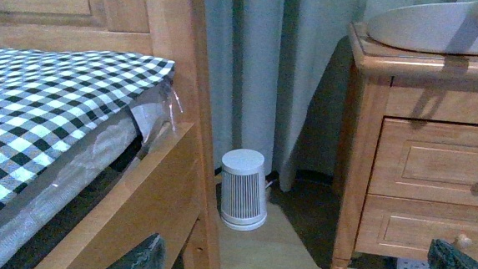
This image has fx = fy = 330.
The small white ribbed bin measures 11.5 centimetres across.
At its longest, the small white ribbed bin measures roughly 22.3 centimetres.
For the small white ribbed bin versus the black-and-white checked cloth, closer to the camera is the black-and-white checked cloth.
